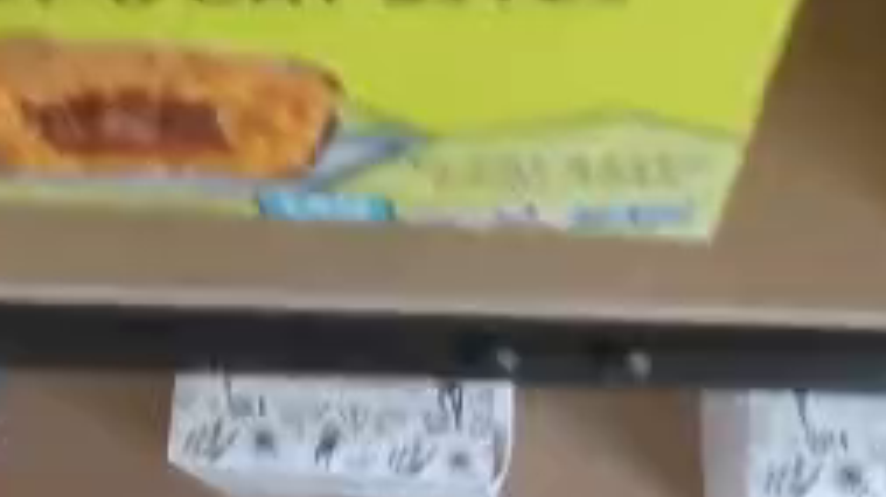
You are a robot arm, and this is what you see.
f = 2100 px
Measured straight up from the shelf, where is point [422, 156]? Relative to the shelf, the height of point [422, 156] is 3.9 cm.
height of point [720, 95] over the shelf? Point [720, 95] is 6.2 cm above the shelf.
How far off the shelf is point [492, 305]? Measured up from the shelf, point [492, 305] is at 0.0 cm.
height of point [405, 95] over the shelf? Measured up from the shelf, point [405, 95] is at 6.2 cm.
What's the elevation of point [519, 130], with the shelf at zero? Measured up from the shelf, point [519, 130] is at 5.0 cm.
